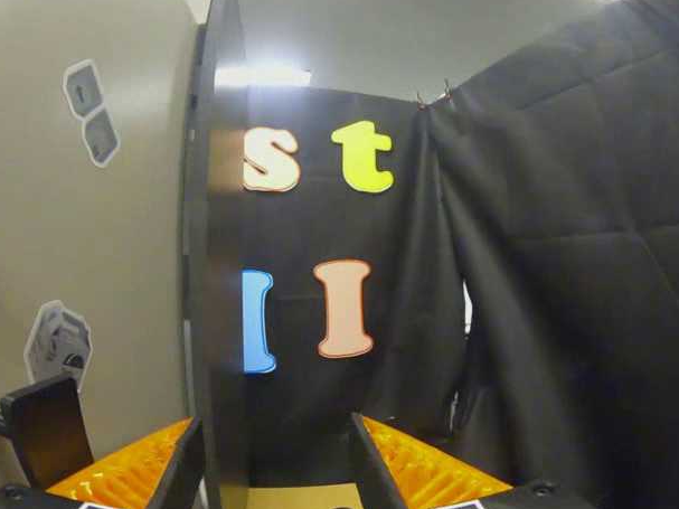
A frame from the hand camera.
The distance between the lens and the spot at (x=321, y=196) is 103.4 cm.
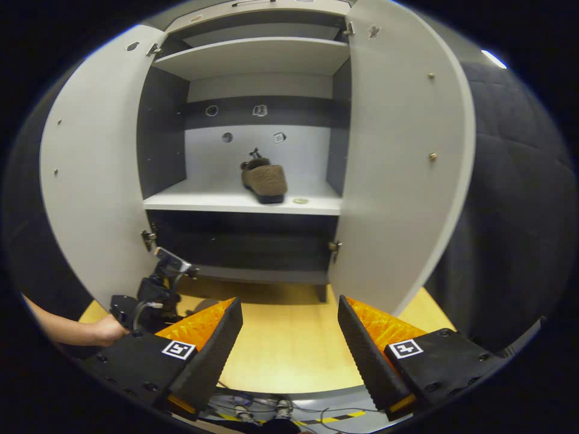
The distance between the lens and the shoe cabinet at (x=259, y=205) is 38.1 cm.
